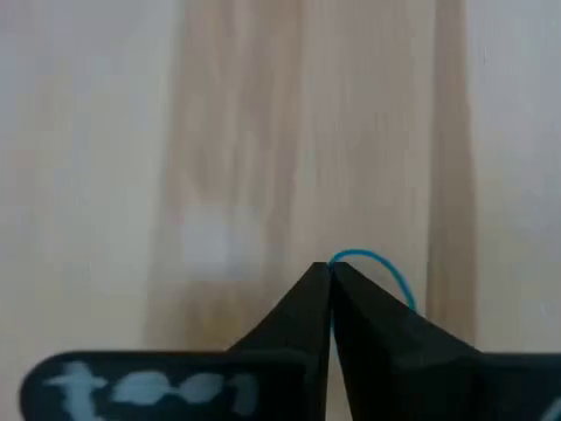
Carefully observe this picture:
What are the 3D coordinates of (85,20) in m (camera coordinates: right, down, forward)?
(-0.071, -0.069, 0.142)

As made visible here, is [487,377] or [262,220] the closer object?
[487,377]

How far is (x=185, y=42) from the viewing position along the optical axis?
135mm

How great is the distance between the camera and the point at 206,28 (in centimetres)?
13.4

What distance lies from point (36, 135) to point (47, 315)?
6.3cm

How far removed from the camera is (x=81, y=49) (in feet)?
0.460

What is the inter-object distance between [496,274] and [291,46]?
0.098m

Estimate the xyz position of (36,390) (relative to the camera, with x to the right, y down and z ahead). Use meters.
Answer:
(-0.023, 0.017, 0.036)

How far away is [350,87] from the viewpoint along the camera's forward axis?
12.4 cm

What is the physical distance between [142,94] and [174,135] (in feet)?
0.065

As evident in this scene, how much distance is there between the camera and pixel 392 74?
12.2 centimetres

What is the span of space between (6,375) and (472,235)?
0.158 meters

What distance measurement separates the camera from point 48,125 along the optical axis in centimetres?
13.8

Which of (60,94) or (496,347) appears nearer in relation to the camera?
(496,347)

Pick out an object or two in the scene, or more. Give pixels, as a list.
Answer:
- thin blue band (382, 268)

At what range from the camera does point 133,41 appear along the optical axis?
138mm

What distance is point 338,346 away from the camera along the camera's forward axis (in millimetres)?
93
